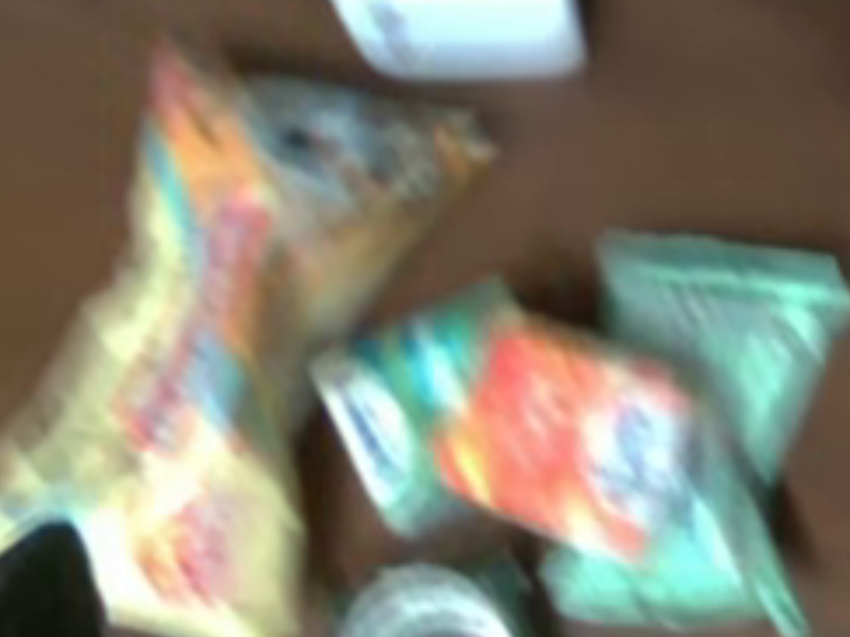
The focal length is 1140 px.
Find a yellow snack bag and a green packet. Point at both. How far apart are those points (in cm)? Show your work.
Yellow snack bag: pixel (302, 173), depth ≈ 37.5 cm
Green packet: pixel (736, 309), depth ≈ 37.0 cm
Difference in the image plane ≈ 14.9 cm
Depth difference = 37.5 - 37.0 = 0.5 cm
Straight-line distance = √(difference in the image plane² + depth difference²) = √(14.9² + 0.5²) = 14.9 cm
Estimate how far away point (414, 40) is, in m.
0.429
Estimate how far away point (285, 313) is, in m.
0.374
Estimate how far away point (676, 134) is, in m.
0.429
